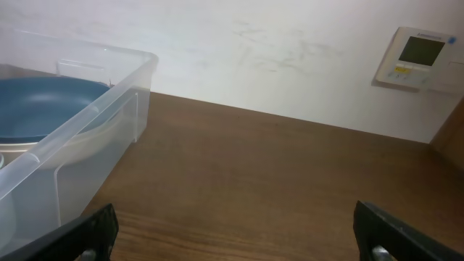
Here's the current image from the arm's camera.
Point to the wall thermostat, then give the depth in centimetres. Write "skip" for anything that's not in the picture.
column 416, row 59, 52.7 cm

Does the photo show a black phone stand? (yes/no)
No.

